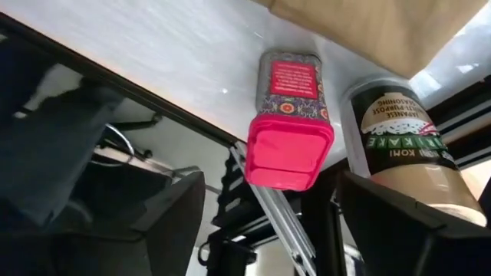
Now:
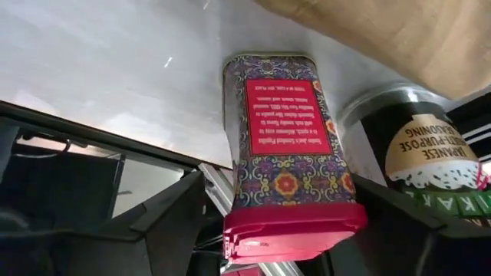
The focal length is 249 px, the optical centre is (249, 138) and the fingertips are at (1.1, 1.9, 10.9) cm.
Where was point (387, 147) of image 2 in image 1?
[364, 113]
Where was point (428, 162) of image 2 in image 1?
[388, 119]
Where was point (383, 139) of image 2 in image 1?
[363, 108]
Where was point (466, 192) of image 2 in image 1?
[409, 135]
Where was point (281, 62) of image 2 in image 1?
[297, 55]
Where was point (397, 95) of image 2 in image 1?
[378, 82]
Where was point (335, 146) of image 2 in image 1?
[320, 96]
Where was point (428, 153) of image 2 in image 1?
[390, 114]
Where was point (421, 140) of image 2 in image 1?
[387, 107]
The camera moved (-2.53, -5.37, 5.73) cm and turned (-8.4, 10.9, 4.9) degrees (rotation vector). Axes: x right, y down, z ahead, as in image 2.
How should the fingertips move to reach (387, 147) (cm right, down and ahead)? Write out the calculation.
Match in image 1: (364, 113)
Lens distortion: small
Without the rotation = (364, 113) rotated by (8.4, -10.9, -4.9) degrees = (309, 71)
Shift in x = 309 - 387 = -78 px
Pixels from centre = 309 - 249 = 60 px
Depth = (focal length * move right - pixels from centre * move ahead) / shift = (249 * (-2.53) - 60 * 5.73) / (-78) = (-629.97 - 343.8) / (-78) = -973.77 / (-78) = 12.5 cm
Right of the camera = (x - centre x) * depth / focal length = (387 - 249) * 12.5 / 249 = 6.9 cm
Down from the camera = (y - centre y) * depth / focal length = (147 - 138) * 12.5 / 249 = 0.5 cm
Offset = (right, down, depth) - fingertips = (6.9, 0.5, 12.5) - (1.1, 1.9, 10.9) = (5.8, -1.4, 1.6) cm
Would closing now pinch that exact spot? no
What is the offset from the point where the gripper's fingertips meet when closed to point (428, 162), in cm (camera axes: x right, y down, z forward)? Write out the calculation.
Match in image 1: (388, 119)
Lens distortion: small
Without the rotation = (388, 119) rotated by (8.4, -10.9, -4.9) degrees = (330, 75)
Shift in x = 330 - 428 = -98 px
Pixels from centre = 330 - 249 = 81 px
Depth = (focal length * move right - pixels from centre * move ahead) / shift = (249 * (-2.53) - 81 * 5.73) / (-98) = (-629.97 - 464.13) / (-98) = -1094.1 / (-98) = 11.2 cm
Right of the camera = (x - centre x) * depth / focal length = (428 - 249) * 11.2 / 249 = 8.1 cm
Down from the camera = (y - centre y) * depth / focal length = (162 - 138) * 11.2 / 249 = 1.1 cm
Offset = (right, down, depth) - fingertips = (8.1, 1.1, 11.2) - (1.1, 1.9, 10.9) = (7.0, -0.8, 0.3) cm
Would closing now pinch that exact spot? no
